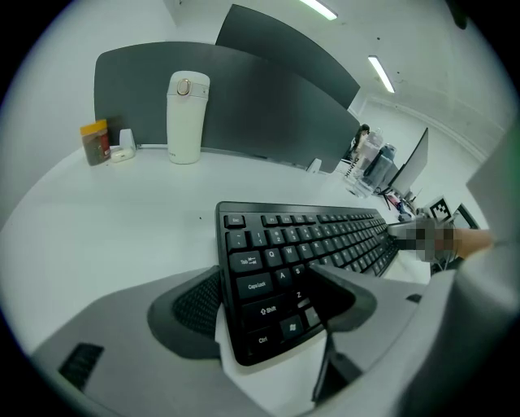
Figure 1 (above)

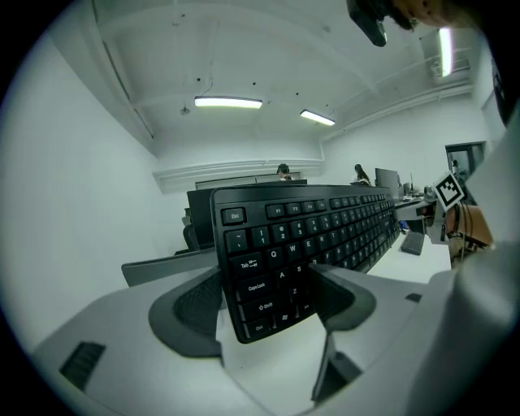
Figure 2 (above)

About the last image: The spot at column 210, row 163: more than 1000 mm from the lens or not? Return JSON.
{"result": true}
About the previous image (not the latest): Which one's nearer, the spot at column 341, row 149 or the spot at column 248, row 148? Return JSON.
{"result": "spot at column 248, row 148"}
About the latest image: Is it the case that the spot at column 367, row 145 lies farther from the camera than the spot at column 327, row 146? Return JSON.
{"result": false}
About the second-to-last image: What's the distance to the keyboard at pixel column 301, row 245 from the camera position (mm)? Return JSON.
{"result_mm": 118}
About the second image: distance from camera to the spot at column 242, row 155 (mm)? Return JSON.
{"result_mm": 3235}
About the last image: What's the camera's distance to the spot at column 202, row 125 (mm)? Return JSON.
{"result_mm": 2699}
